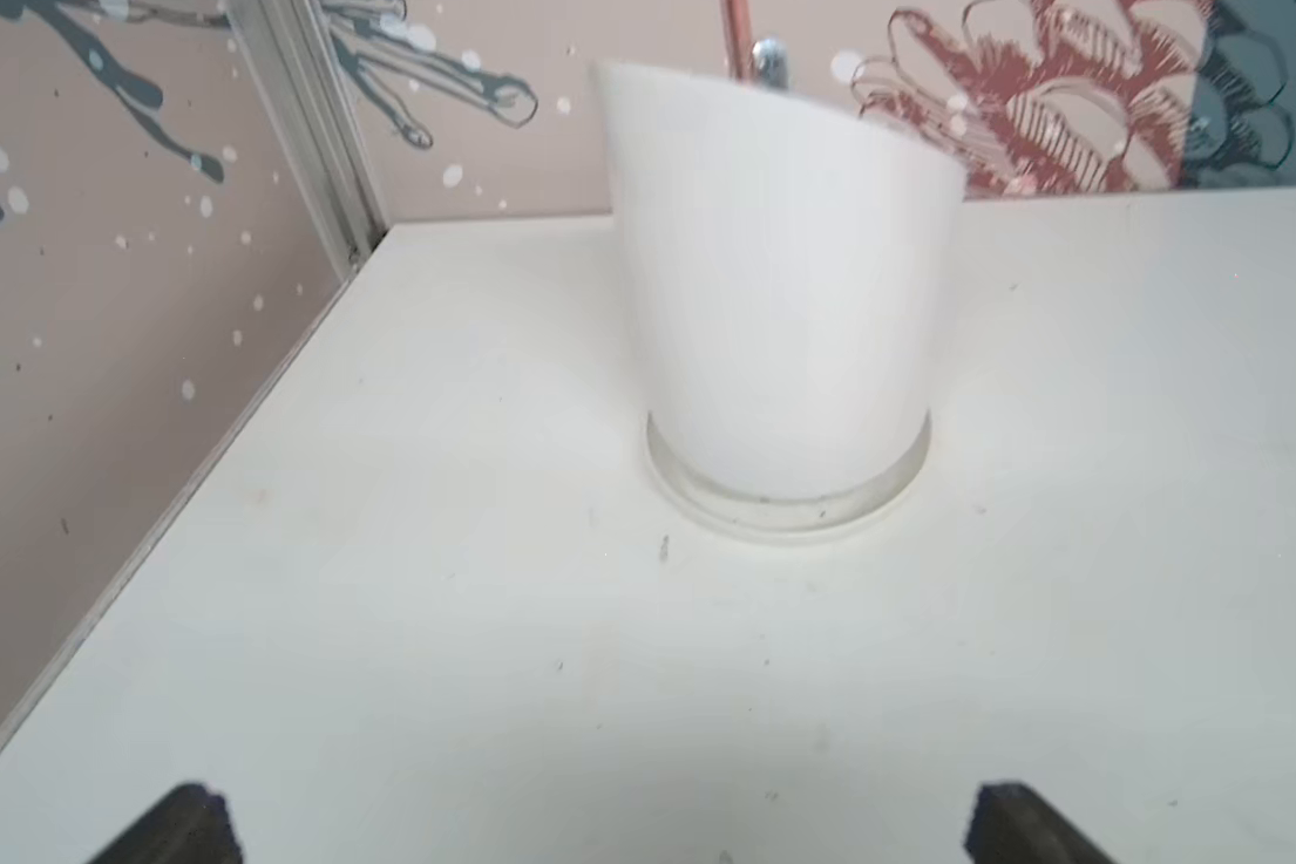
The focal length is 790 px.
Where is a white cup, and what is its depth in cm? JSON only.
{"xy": [786, 290], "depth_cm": 22.5}
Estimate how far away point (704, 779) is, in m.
0.249
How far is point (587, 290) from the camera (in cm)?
46.4
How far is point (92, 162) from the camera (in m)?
0.421
